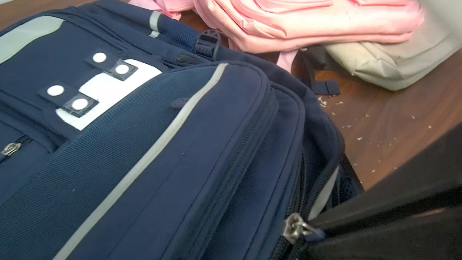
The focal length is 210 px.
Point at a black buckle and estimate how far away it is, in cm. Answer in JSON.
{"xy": [208, 42], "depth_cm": 23.5}
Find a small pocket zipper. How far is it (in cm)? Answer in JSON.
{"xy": [13, 146], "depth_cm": 17.7}
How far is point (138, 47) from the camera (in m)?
0.243
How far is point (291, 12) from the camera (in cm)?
25.1
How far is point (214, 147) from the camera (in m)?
0.114
